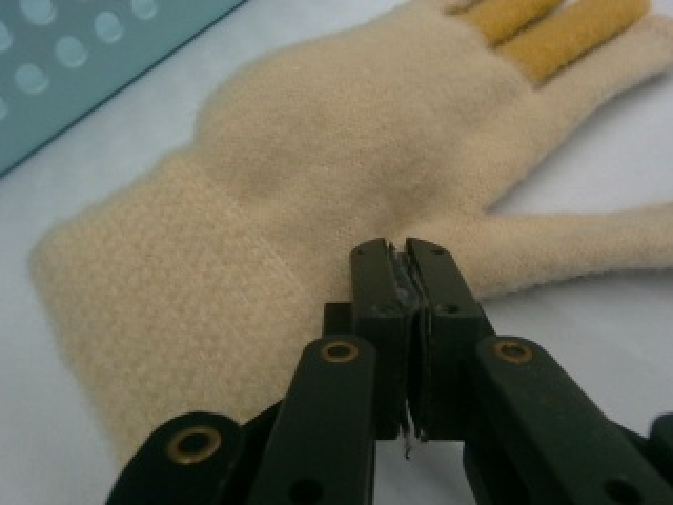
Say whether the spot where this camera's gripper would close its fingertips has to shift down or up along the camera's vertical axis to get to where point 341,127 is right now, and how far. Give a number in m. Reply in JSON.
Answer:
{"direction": "up", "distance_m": 0.031}

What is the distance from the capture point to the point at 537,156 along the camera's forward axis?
0.344 feet

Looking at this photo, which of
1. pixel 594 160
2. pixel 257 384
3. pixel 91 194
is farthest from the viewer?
pixel 91 194

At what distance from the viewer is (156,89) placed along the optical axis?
0.563 feet

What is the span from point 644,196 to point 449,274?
76 mm

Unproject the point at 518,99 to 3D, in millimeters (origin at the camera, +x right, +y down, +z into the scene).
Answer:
(43, -36, 106)

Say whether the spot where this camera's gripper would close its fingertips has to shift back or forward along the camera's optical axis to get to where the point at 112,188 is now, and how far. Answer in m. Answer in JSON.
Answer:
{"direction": "forward", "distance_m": 0.038}

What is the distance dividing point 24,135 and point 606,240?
176mm

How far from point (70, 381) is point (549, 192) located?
13.8 cm

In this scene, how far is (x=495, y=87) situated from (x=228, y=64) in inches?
4.27

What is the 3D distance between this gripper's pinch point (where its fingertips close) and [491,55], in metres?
0.071

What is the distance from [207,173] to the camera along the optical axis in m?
0.094

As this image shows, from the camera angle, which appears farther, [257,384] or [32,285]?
[32,285]

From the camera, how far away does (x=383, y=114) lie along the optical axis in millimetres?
93

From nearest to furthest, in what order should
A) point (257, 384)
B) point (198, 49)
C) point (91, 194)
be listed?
point (257, 384), point (91, 194), point (198, 49)

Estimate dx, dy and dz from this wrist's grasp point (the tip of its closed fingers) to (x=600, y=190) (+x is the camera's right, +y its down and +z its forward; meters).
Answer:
(0.060, -0.024, 0.012)

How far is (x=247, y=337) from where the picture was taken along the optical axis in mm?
85

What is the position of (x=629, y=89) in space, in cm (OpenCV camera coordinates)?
(9.3, -5.2, 14.0)

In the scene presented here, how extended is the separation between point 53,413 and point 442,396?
0.322ft

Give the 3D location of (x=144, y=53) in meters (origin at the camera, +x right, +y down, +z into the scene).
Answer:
(-0.071, -0.073, 0.171)

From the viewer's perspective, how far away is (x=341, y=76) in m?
0.095

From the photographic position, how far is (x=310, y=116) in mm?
91

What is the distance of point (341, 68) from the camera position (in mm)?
96

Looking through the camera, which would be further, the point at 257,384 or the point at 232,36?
the point at 232,36

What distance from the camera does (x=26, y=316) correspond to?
131 mm

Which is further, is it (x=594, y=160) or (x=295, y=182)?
(x=594, y=160)

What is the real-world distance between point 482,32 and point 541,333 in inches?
3.47
